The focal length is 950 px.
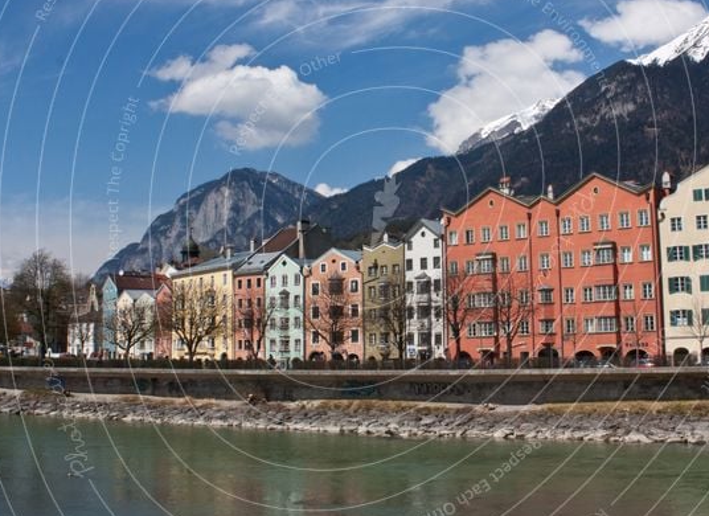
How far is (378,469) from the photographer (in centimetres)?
3850

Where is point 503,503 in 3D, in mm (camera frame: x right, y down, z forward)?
(4621, 7617, 29295)

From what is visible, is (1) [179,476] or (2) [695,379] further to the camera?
(2) [695,379]

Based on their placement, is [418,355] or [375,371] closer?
[375,371]

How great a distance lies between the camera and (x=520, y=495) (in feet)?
100

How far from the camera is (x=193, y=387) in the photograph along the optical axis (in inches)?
2720

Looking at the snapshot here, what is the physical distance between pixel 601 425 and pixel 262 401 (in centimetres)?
2525

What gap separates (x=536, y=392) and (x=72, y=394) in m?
39.4

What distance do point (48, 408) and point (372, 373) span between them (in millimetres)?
25313

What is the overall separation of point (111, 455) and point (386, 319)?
3234 centimetres

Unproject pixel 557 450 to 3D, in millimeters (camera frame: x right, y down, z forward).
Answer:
(9125, 8649, 42312)

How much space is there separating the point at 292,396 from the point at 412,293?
15.3 m

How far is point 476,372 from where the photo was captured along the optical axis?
2246 inches

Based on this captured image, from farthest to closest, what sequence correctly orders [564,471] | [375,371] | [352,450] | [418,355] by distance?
1. [418,355]
2. [375,371]
3. [352,450]
4. [564,471]

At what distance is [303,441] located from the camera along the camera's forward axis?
161 feet

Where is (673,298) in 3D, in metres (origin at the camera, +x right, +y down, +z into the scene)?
(21.14, 2.67, 62.00)

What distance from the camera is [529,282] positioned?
67847 millimetres

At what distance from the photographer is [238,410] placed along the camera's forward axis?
61.8 metres

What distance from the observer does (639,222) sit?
63.9 meters

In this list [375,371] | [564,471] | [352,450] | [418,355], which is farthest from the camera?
[418,355]

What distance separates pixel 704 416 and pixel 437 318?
95.5 feet

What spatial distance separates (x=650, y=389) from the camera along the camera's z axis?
50314mm
